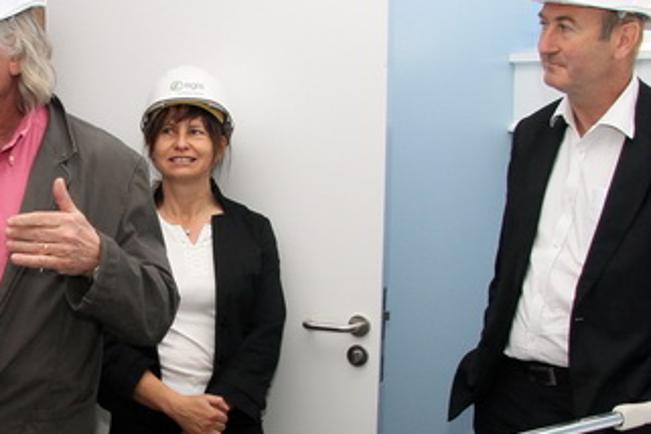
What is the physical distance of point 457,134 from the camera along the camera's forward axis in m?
3.48

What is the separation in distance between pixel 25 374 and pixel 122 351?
25.2 inches

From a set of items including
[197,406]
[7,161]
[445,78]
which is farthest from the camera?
[445,78]

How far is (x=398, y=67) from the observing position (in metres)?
3.37

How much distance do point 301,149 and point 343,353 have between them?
0.59 meters

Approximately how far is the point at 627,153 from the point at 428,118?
3.14 feet

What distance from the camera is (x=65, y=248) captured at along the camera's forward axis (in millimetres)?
1892

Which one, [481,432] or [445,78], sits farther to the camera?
[445,78]

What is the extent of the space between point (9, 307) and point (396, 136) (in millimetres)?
1638

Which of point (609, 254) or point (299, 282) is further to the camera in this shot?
point (299, 282)

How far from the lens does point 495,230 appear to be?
3.58m

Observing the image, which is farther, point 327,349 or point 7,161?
point 327,349

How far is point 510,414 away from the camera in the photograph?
8.92 feet

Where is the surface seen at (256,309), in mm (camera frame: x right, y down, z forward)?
(-185, 246, 2865)

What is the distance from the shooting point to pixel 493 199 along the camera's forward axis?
141 inches

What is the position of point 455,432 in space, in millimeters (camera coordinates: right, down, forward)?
(413, 706, 3585)

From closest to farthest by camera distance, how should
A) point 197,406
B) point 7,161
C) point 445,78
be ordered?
point 7,161 → point 197,406 → point 445,78

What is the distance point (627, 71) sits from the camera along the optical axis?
265 centimetres

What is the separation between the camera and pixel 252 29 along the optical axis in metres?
3.05

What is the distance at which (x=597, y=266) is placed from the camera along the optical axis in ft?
8.29

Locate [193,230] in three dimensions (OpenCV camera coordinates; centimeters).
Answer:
(-35, 3, 286)

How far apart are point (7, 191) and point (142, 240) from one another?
0.30 metres

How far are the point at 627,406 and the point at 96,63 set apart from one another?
5.77ft
